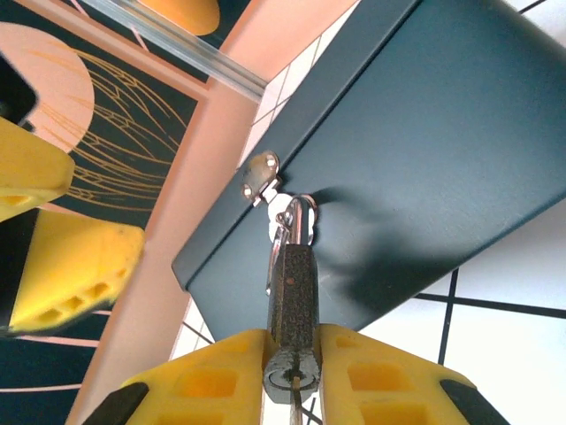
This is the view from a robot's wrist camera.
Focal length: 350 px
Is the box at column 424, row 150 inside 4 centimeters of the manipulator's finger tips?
no
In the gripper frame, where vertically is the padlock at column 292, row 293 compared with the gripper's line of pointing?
up 2.2 centimeters
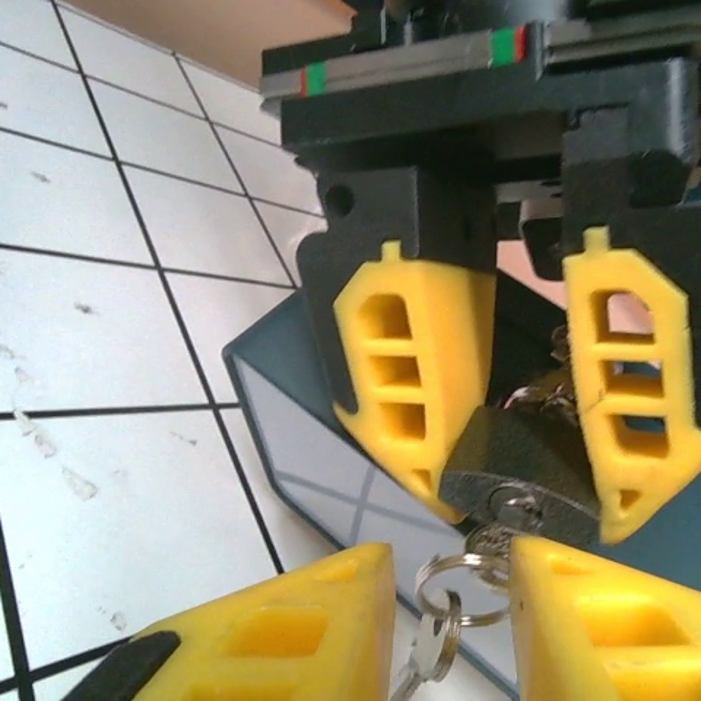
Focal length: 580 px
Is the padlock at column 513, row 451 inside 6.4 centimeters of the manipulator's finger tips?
yes
